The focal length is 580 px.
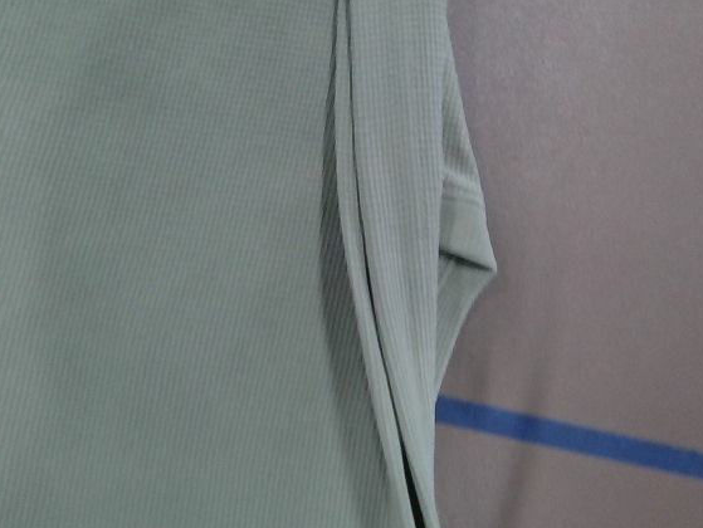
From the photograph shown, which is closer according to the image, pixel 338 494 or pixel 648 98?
pixel 338 494

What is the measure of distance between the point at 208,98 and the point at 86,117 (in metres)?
0.041

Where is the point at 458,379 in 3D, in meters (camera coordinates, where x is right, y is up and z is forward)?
(0.038, -0.041, 0.206)

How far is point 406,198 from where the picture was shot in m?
0.195

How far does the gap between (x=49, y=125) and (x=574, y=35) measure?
7.44 inches

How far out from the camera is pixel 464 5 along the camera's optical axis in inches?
8.48

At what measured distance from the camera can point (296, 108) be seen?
0.202m

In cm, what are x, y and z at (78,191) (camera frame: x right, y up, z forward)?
(-9.0, 2.4, 19.5)

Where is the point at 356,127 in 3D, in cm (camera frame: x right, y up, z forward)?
(0.2, 4.6, 19.7)

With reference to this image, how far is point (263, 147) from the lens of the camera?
0.655 feet

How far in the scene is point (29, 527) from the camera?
0.190 metres

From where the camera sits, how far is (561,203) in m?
0.214

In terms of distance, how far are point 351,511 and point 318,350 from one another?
2.15 inches

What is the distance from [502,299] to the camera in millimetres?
210

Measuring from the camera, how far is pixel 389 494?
0.634 feet

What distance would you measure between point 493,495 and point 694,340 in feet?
0.314

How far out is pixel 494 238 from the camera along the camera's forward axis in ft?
0.692

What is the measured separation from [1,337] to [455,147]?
16.5cm

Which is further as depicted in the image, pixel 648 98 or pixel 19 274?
pixel 648 98

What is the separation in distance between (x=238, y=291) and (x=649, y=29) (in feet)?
0.600

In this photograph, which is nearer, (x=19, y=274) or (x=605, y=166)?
(x=19, y=274)
